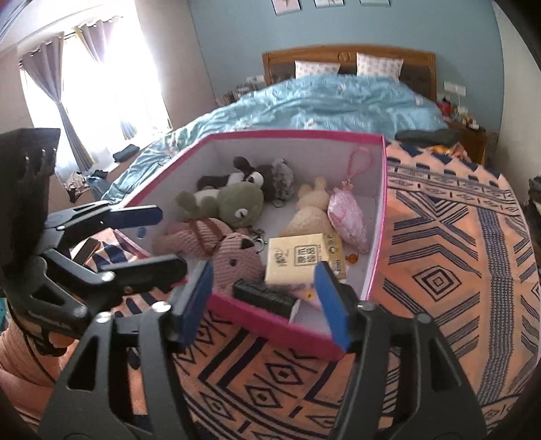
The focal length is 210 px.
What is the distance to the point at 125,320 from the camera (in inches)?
2.56

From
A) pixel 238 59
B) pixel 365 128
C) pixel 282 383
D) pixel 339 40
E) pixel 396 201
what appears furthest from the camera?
pixel 238 59

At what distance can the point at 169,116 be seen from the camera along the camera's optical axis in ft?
6.83

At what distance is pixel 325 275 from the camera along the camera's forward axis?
0.10 metres

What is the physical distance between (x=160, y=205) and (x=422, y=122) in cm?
110.5

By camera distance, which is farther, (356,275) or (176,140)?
(176,140)

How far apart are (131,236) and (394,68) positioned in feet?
6.34

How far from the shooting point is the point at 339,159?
272 mm

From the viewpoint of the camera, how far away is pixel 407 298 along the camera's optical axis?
0.18m

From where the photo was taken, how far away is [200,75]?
2.19 m

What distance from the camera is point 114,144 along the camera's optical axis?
180.0 centimetres

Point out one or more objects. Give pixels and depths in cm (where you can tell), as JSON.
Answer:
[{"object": "green frog plush", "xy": [236, 203], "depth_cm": 26.8}, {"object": "black packet", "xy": [262, 295], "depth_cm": 17.7}, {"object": "pink-rimmed box", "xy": [278, 321], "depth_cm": 10.3}, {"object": "yellow tissue pack", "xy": [298, 257], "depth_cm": 19.1}, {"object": "curtained window", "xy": [94, 100]}, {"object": "orange blanket", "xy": [441, 271]}]

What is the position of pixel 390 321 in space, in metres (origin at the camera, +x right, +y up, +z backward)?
(0.046, -0.039, -0.063)

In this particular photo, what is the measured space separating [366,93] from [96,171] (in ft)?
8.35

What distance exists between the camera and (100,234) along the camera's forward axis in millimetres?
384

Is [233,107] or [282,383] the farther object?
[233,107]

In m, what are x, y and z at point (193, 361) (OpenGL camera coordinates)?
(-0.083, -0.156, -0.180)

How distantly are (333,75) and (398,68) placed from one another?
0.59 meters
